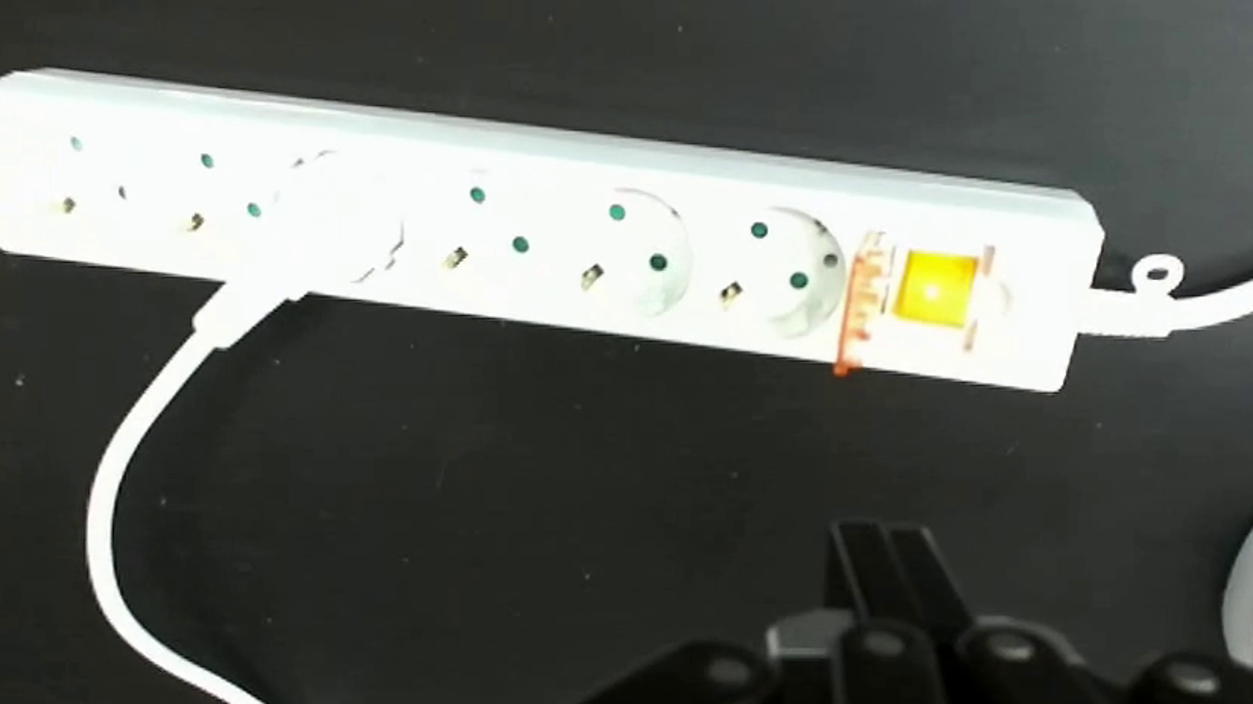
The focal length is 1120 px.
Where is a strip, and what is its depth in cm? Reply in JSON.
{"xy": [549, 213], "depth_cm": 31.6}
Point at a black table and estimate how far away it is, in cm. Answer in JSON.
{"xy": [619, 529], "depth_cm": 40.5}
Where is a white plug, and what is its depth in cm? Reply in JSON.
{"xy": [330, 218], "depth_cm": 31.6}
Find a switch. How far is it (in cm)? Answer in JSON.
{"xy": [935, 289], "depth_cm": 30.4}
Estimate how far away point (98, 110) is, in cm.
33.1
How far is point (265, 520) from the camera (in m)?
0.426
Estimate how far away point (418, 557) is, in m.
0.423
